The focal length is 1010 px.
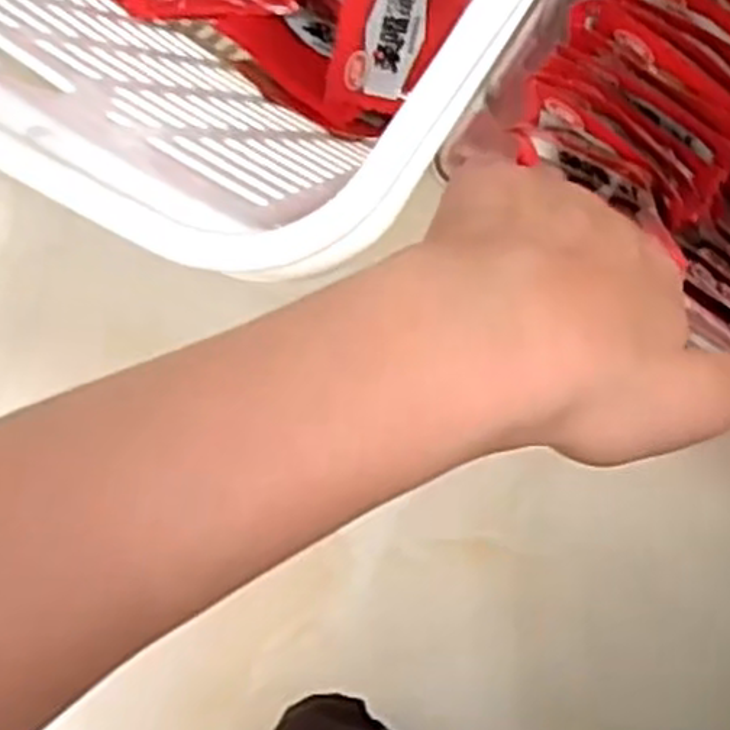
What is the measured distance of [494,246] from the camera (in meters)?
0.232

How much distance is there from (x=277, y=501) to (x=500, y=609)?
297 millimetres

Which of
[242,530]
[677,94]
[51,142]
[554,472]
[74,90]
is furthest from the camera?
[554,472]

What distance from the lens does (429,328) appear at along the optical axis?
0.216 metres

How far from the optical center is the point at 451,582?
47.9 centimetres

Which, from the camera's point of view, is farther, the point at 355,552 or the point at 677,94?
the point at 355,552

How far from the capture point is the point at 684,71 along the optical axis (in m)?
0.330

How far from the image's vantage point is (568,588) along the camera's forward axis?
473 mm

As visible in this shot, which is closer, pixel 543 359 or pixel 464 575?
pixel 543 359

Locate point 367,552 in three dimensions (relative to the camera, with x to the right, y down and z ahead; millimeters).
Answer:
(2, 86, 484)

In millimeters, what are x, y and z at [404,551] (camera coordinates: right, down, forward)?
(20, 86, 481)

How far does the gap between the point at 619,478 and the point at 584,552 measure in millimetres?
38

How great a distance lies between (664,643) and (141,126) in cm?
32.9

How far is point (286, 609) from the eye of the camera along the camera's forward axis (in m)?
0.496

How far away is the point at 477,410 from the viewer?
0.213m

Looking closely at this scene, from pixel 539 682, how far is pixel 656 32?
0.299 metres

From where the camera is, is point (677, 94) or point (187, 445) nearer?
point (187, 445)

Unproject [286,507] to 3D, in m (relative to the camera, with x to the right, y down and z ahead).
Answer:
(-0.015, 0.028, 0.206)

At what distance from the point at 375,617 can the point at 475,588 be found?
0.159 feet

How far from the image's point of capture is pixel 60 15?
1.181 feet

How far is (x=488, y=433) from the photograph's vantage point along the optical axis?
215 mm

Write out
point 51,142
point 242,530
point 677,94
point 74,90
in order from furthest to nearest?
point 677,94
point 74,90
point 51,142
point 242,530

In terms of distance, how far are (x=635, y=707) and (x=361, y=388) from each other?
32.4cm
